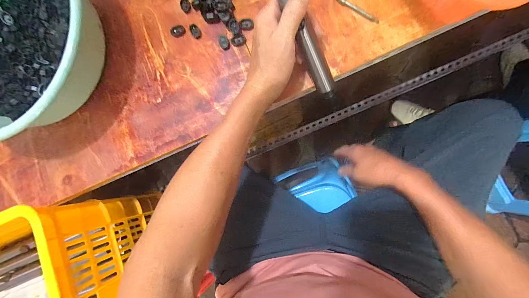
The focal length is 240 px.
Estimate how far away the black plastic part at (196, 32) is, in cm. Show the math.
Opposite edges: (190, 24), (199, 38)
Actual size ≈ 2.6 cm
Apparent size = √((199 - 190)² + (38 - 24)²) = 17 px
Depth = focal length × actual size / apparent size = 240 × 2.6 / 17 = 36.7 cm
